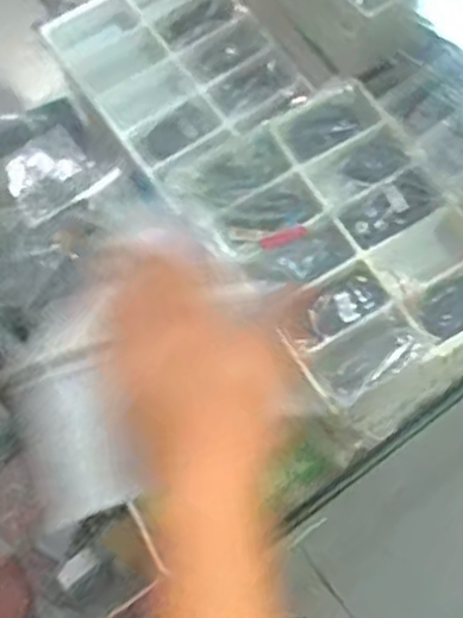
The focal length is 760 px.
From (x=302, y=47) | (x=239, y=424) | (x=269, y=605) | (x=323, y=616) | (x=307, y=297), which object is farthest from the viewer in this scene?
(x=323, y=616)

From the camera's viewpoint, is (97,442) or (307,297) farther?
(307,297)

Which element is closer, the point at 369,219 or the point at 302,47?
the point at 369,219

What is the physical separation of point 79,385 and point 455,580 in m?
1.306

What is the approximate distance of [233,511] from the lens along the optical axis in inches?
13.53

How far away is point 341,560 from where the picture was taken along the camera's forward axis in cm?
154.4

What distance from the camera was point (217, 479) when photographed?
0.354 metres

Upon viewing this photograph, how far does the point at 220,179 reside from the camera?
588 mm

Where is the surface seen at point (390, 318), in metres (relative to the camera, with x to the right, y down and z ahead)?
(0.116, 0.007, 0.546)

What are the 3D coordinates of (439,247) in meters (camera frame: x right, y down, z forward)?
(0.156, -0.047, 0.561)

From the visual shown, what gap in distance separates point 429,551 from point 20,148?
1.159m

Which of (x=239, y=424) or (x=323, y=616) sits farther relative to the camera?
(x=323, y=616)

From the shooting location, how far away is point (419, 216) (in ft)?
1.867

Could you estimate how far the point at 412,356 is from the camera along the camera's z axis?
0.524 metres

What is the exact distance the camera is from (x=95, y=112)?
71.9 centimetres

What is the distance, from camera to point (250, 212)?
0.593 metres

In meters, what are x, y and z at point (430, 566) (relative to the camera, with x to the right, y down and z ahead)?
(0.398, 0.517, 1.495)

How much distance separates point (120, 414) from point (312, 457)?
32.1 centimetres

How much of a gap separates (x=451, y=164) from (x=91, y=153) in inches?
12.87

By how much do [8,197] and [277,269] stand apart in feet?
0.890

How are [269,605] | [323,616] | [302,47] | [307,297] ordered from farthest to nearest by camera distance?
1. [323,616]
2. [302,47]
3. [307,297]
4. [269,605]

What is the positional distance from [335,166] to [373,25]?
0.115 metres

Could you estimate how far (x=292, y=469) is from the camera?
0.678 metres
